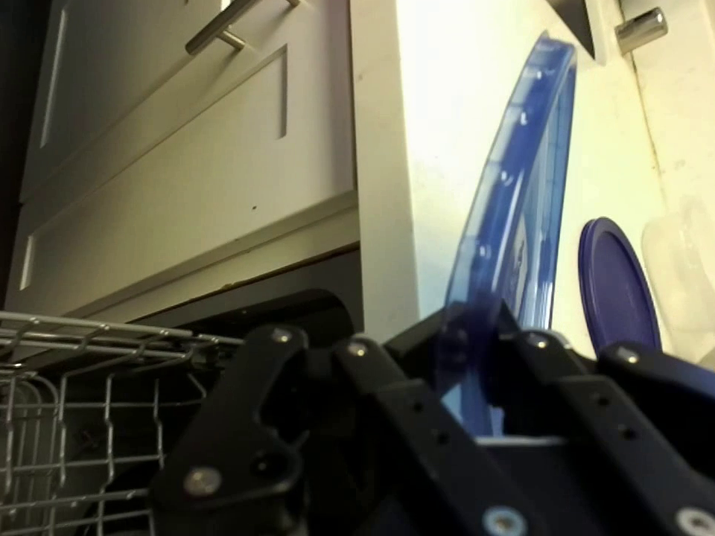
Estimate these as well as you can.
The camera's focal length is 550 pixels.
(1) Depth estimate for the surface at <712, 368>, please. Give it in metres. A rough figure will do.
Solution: 0.54 m.
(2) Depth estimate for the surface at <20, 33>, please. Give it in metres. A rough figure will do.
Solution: 1.07 m.
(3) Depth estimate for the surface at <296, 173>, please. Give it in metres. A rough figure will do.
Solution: 0.40 m.
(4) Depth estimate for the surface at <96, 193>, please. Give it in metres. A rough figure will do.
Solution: 0.67 m.
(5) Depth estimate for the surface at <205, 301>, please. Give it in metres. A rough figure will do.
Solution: 0.49 m.
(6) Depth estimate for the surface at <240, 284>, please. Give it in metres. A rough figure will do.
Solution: 0.47 m.
